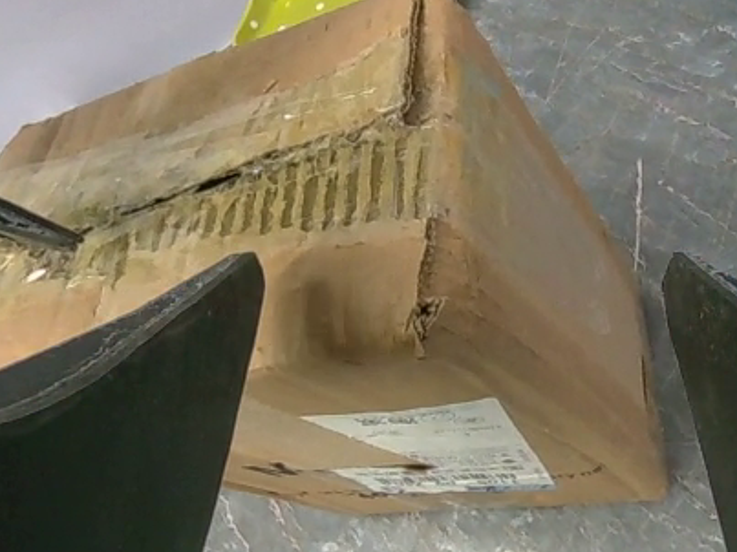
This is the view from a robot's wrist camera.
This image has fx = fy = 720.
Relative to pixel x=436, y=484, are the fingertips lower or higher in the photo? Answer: higher
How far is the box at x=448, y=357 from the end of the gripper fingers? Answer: 1.9 centimeters
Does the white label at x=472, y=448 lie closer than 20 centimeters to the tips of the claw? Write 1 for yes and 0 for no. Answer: 1
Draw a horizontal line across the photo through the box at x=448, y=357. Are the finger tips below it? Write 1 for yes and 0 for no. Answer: 0
